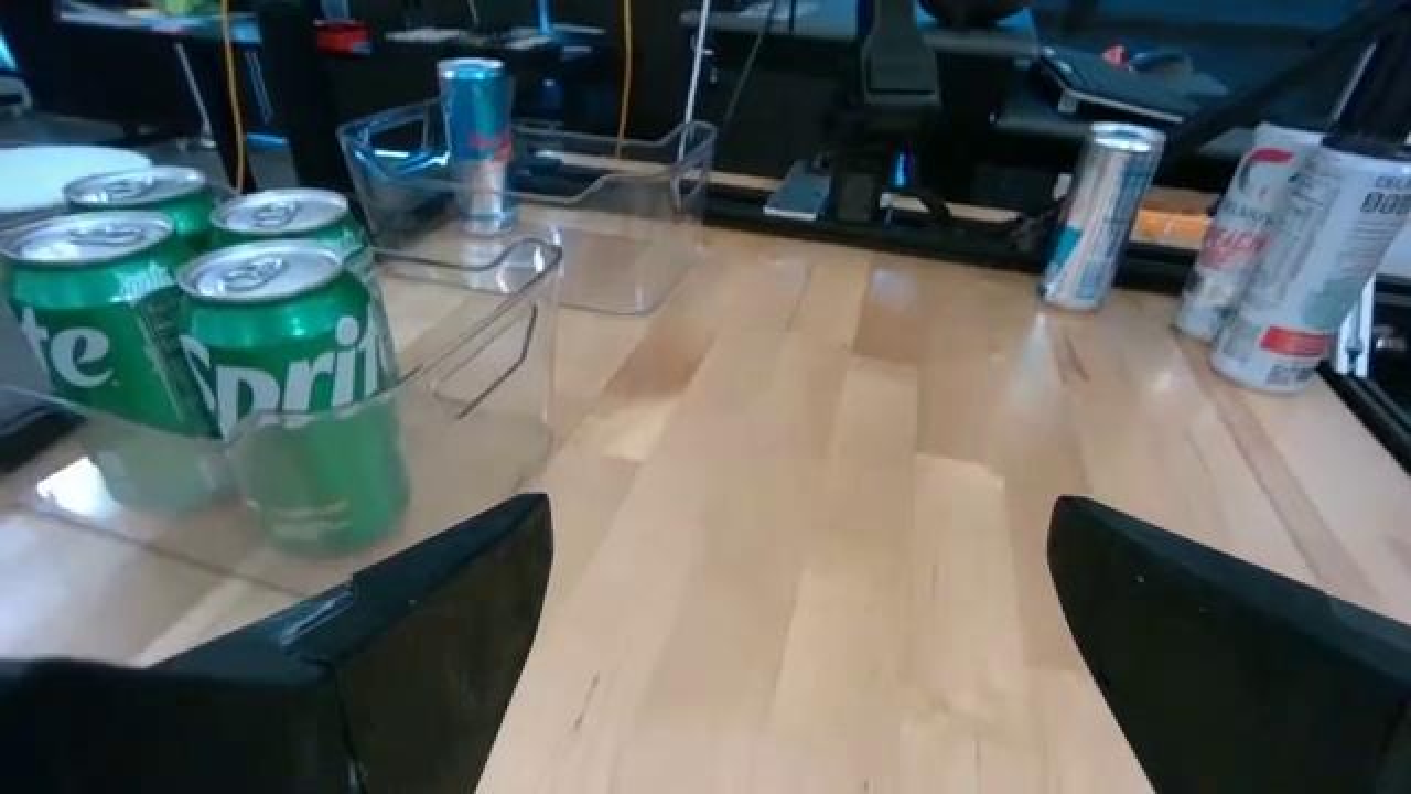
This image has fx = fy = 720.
Is the blue can at [477, 91] too wide to fit in the gripper, which opens to 3.5 cm? Yes or no? Answer: yes
To get the green soda can at [281, 329] over to the blue can at [477, 91], would it have to move closer to the camera or farther from the camera? Answer: farther
Vertical direction only, in the image: which way is the green soda can at [281, 329] from the blue can at [477, 91], up or down? Answer: down
Which horizontal direction must the green soda can at [281, 329] itself travel to be centred in the picture? Answer: right
In which direction, left or right, would the blue can at [477, 91] need to slide to be horizontally centred in this wrist-camera image? Answer: right
